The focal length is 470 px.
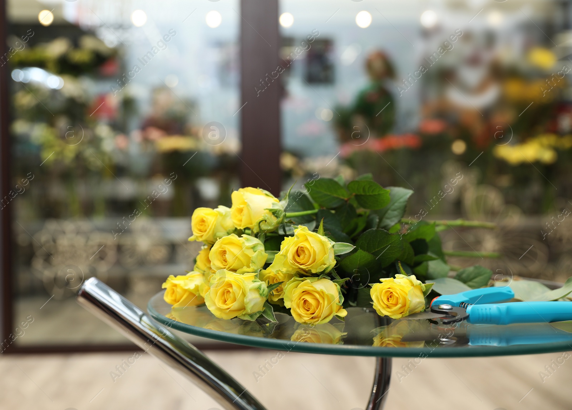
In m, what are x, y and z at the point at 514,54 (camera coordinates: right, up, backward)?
(1.29, 0.85, -2.63)

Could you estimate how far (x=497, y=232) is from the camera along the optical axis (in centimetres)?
269

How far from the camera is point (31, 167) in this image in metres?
2.59

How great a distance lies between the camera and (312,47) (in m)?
2.59

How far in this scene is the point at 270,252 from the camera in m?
0.66

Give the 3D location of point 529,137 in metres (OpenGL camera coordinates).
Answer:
(1.39, 0.38, -2.65)

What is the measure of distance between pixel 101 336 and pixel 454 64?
2514mm

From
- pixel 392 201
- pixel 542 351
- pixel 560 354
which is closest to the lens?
pixel 542 351

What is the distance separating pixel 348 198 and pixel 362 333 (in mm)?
250

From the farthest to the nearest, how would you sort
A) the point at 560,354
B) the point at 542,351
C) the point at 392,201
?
1. the point at 560,354
2. the point at 392,201
3. the point at 542,351

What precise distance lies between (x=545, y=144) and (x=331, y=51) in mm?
1343

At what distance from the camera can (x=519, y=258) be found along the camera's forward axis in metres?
2.69

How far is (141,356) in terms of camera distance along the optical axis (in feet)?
8.23

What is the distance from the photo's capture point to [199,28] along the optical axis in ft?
8.40

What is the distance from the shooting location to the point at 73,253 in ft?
8.58

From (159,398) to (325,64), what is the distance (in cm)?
189

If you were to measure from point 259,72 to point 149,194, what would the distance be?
918 mm

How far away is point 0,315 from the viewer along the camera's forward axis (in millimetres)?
2605

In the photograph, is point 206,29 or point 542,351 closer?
point 542,351

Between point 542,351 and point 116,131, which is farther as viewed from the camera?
point 116,131

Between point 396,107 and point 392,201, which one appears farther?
point 396,107

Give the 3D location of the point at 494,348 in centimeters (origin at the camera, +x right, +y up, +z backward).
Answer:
(21, -15, -48)

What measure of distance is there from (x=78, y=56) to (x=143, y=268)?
4.01 feet
